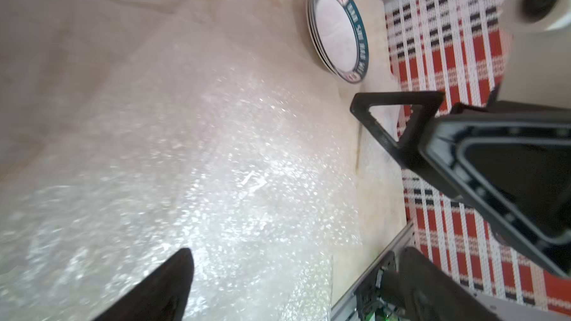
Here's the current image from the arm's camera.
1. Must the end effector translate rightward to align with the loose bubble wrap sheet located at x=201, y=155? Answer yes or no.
No
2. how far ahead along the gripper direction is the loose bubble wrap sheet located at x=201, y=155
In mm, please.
144 millimeters
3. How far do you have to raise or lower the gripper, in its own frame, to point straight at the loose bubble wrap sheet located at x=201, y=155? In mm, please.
Down by 35 millimeters
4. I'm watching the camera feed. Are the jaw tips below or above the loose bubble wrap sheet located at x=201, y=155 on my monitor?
Below
